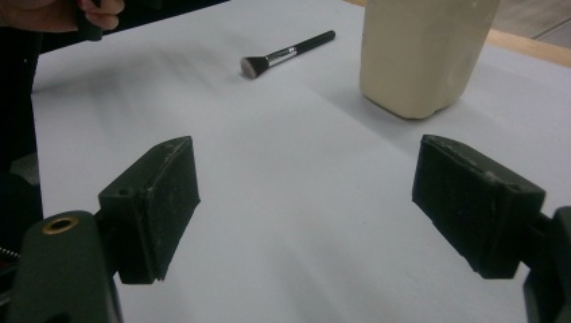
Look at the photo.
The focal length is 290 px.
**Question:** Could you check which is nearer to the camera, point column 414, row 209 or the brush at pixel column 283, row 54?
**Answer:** point column 414, row 209

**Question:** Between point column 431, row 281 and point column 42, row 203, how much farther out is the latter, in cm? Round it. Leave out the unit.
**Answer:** 8

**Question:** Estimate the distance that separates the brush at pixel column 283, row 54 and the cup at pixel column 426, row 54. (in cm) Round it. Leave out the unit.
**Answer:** 19

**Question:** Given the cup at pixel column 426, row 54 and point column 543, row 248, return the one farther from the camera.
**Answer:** cup at pixel column 426, row 54

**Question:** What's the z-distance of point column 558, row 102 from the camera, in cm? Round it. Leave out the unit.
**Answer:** 27

